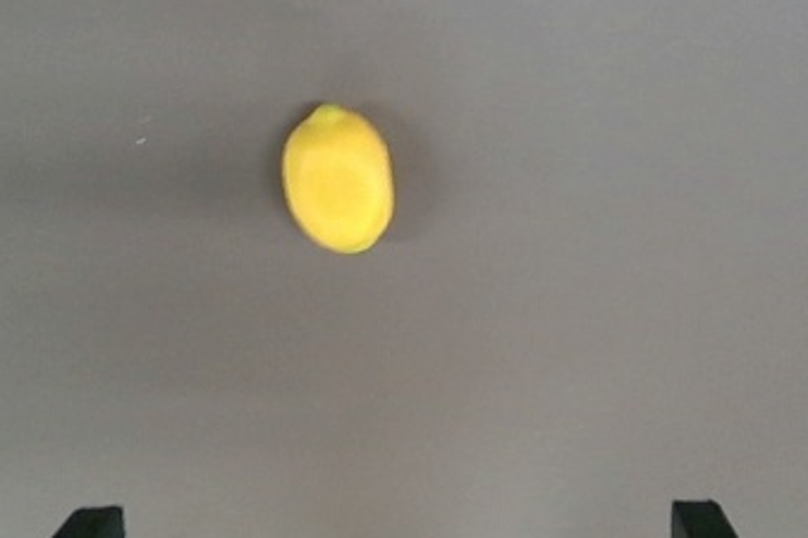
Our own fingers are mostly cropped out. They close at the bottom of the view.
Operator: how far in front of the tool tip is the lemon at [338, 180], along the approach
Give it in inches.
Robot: 14.6in
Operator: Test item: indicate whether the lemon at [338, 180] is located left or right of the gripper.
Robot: left
